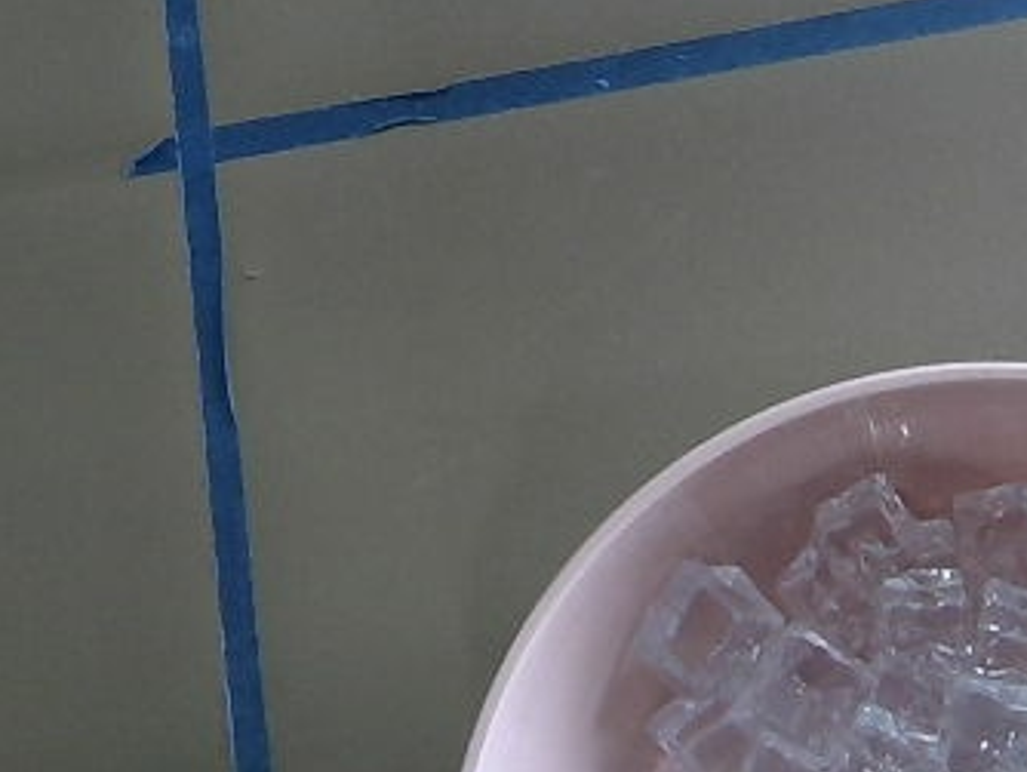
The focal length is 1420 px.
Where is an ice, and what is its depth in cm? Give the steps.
Pixel: (711, 616)
Opposite edges: (665, 675), (747, 575)
Apparent span = √((747 − 665)² + (675 − 575)²) = 129 px
True span ≈ 2.9 cm
Distance = focal length × true span / apparent span = 1420 × 2.9 / 129 = 31.9 cm
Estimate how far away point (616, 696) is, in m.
0.315
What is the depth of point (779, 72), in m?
0.371
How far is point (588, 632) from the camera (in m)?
0.287
